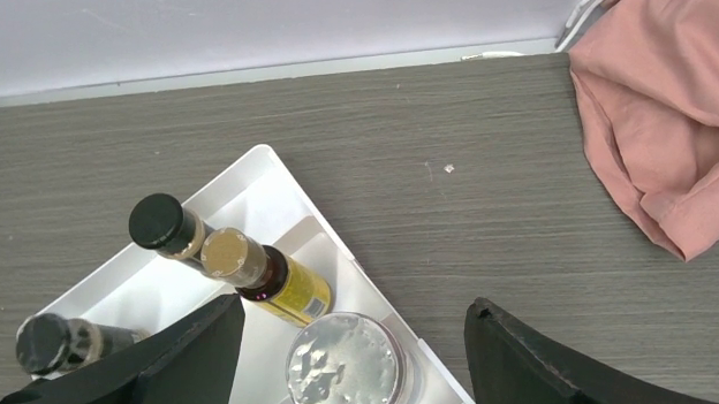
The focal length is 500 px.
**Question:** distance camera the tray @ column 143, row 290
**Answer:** 44.5 centimetres

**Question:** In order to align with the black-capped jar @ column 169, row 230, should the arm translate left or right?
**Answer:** Left

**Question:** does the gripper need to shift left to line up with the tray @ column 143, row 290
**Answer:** Yes

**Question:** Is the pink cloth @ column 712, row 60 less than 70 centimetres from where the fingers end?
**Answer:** Yes

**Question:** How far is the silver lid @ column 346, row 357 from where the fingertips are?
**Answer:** 9.7 centimetres

